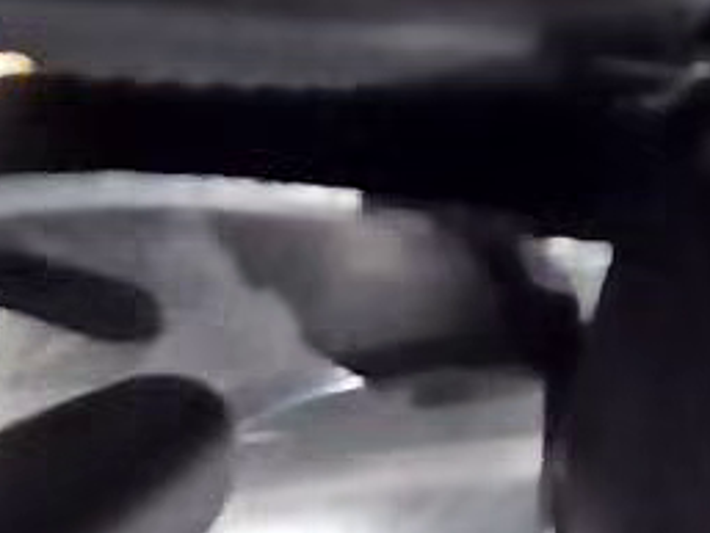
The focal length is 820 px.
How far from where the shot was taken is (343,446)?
0.444 ft

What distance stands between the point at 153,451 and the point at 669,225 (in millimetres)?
62

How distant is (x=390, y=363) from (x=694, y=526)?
62 millimetres

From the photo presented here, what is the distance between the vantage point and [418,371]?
4.84 inches

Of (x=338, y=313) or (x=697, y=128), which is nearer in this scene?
(x=697, y=128)

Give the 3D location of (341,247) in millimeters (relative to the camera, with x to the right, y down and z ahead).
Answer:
(-2, -2, 103)

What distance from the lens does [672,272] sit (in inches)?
2.48

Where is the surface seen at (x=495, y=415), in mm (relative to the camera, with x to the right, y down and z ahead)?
(23, 25, 132)

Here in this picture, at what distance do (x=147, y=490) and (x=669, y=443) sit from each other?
0.056 meters

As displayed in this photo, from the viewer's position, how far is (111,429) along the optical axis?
0.094 meters

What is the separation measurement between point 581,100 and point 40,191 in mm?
50

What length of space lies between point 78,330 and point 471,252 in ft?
0.174

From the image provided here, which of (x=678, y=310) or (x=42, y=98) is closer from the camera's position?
(x=678, y=310)

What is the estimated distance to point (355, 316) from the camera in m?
0.113

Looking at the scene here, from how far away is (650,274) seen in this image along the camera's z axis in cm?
6.7

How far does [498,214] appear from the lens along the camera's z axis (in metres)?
0.082

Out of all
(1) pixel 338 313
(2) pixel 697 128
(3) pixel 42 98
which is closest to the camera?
(2) pixel 697 128

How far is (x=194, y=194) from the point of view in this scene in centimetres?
8.1

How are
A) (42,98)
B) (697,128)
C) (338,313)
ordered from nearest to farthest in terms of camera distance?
1. (697,128)
2. (42,98)
3. (338,313)

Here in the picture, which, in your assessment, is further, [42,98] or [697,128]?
[42,98]

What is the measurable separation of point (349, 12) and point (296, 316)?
0.067 meters

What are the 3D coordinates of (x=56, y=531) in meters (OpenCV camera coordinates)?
(-0.030, 0.027, 0.086)

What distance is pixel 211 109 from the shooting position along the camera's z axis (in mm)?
80
